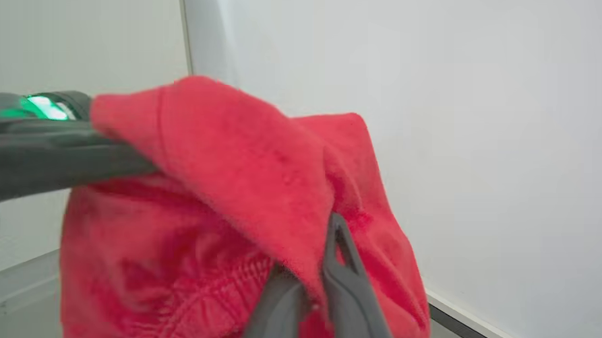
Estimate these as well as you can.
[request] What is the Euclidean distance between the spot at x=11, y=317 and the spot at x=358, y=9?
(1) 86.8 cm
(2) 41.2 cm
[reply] 1
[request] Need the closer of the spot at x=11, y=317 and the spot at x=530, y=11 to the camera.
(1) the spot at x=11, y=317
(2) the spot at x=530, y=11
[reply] 2
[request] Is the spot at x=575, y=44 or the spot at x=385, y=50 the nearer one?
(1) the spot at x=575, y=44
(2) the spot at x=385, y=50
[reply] 1
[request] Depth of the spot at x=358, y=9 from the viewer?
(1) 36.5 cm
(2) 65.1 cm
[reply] 2
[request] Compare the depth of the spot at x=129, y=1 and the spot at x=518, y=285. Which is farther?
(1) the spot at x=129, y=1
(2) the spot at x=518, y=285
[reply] 1
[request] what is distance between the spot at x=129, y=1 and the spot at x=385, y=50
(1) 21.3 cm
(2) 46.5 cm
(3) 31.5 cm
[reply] 2
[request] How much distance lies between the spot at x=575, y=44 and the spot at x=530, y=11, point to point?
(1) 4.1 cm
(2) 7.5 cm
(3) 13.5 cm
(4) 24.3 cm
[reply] 2
